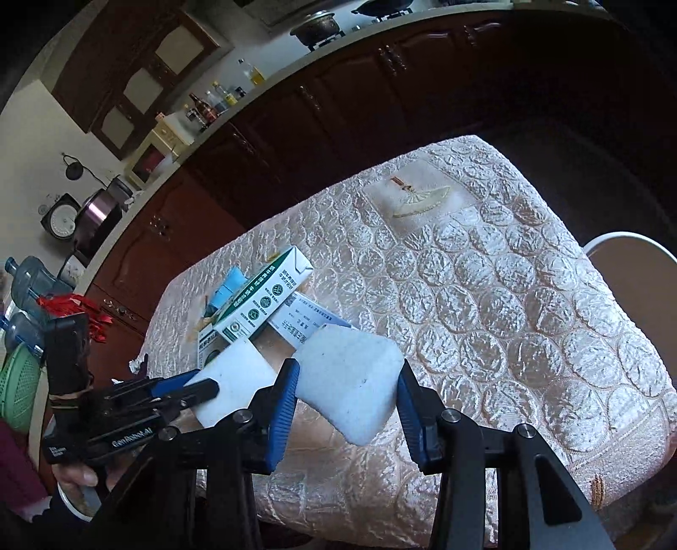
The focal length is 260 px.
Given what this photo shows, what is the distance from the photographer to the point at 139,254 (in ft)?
2.643

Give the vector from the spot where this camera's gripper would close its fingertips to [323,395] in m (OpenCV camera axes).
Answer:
(-0.008, 0.003, -0.024)

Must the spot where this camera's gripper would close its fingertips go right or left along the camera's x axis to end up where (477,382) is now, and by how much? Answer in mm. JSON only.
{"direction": "right", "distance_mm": 83}

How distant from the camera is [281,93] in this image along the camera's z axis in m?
0.890

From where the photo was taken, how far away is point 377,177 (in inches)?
13.82

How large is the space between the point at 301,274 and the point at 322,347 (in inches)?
6.21

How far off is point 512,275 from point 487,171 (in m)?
0.150

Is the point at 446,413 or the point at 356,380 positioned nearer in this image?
the point at 446,413

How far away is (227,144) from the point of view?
1.061 m

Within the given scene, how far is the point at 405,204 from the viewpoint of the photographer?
28.5 cm

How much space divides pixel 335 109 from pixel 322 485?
130.9cm

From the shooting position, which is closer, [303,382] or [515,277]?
[303,382]

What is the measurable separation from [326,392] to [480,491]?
0.241 ft

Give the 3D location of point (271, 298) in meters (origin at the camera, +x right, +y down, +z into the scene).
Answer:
(-0.069, -0.003, 0.257)

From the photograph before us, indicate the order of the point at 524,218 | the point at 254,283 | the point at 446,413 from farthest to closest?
the point at 254,283
the point at 524,218
the point at 446,413

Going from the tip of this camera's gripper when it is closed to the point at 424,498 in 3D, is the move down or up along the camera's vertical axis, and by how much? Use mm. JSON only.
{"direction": "down", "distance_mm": 56}

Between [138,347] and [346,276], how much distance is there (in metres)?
0.862

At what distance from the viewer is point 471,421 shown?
0.235 feet

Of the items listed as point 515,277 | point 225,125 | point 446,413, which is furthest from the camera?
point 225,125

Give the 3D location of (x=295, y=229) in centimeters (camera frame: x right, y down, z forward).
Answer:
(-6.8, -10.9, 38.6)

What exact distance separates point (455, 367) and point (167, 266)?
1129 mm

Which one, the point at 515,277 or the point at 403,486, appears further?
the point at 515,277

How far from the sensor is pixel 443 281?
20.5 centimetres

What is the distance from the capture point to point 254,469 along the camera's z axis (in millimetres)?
63

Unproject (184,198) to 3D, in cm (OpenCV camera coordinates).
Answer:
(-79.6, -52.4, 109.6)

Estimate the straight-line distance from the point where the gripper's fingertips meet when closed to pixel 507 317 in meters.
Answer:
0.118

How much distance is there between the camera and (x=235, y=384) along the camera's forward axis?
210 mm
